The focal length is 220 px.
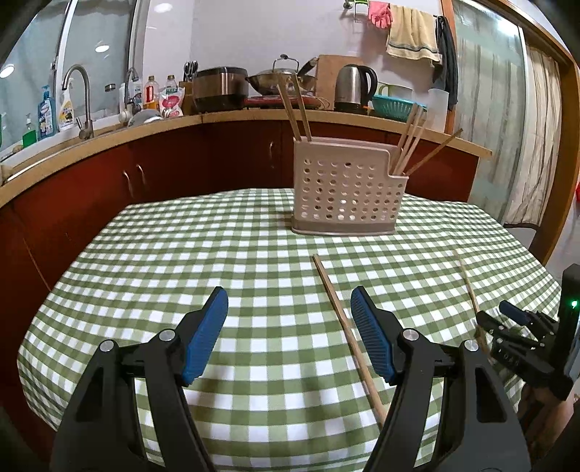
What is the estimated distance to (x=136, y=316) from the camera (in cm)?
19.8

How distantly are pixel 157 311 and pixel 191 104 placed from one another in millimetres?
1158

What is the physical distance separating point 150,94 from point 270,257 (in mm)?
1168

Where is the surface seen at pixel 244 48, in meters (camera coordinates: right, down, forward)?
(-0.293, -1.191, 1.046)

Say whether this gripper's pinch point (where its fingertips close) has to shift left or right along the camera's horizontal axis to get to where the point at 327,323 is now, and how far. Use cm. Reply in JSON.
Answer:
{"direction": "right", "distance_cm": 3.8}

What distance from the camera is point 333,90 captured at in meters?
1.030

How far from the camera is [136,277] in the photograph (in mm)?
255

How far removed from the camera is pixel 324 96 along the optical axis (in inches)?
41.67

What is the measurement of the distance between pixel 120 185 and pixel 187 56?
134.0cm

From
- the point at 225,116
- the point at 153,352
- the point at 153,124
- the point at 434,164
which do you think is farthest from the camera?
the point at 225,116

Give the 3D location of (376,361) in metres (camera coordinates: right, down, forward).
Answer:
(0.035, 0.052, 0.077)

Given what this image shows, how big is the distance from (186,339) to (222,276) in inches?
7.95

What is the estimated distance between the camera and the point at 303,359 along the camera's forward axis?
180 mm

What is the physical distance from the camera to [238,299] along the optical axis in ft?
0.791

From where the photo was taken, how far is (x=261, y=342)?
19.5 cm

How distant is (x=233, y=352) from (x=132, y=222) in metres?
0.377

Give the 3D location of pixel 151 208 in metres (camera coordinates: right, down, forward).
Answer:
(-0.320, -0.058, 0.440)

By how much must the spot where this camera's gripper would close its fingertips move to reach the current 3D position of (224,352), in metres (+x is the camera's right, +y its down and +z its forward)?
(-0.062, 0.075, 0.051)

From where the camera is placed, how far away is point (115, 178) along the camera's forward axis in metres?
0.484

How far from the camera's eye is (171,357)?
65 millimetres

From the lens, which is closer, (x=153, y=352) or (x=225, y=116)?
(x=153, y=352)

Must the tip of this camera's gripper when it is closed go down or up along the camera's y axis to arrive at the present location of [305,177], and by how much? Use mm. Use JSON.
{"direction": "up", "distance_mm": 117}

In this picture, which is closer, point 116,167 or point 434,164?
point 116,167

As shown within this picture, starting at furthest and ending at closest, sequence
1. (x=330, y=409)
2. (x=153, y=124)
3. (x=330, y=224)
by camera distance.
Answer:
(x=153, y=124) → (x=330, y=224) → (x=330, y=409)

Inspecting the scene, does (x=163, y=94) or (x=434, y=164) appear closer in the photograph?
(x=434, y=164)

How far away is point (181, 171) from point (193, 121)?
0.214 metres

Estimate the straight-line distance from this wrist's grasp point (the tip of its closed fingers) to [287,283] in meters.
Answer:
0.138
